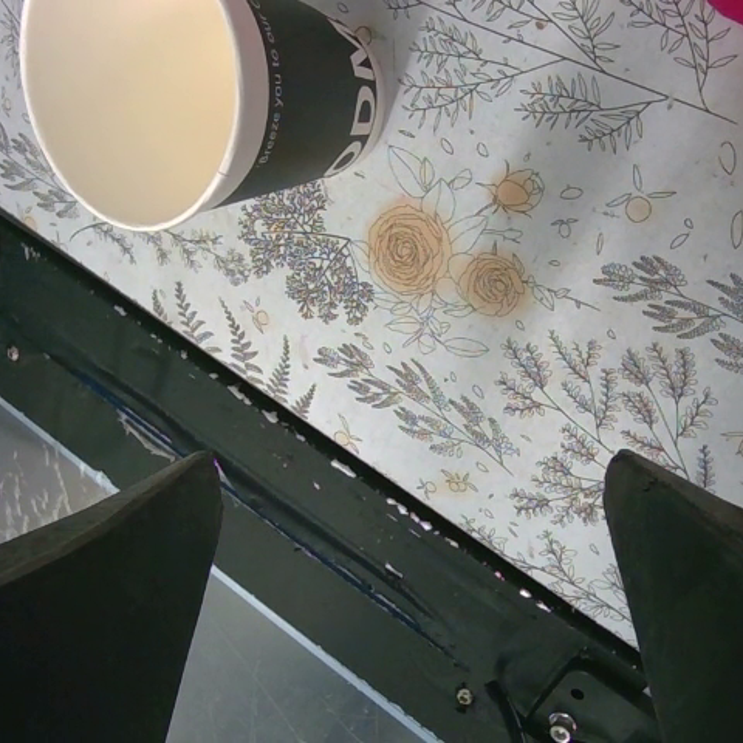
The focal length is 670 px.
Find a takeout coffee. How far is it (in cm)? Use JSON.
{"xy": [205, 101], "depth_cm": 19.1}
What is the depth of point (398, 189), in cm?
28.7
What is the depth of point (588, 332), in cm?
26.9
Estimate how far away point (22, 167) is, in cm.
38.6
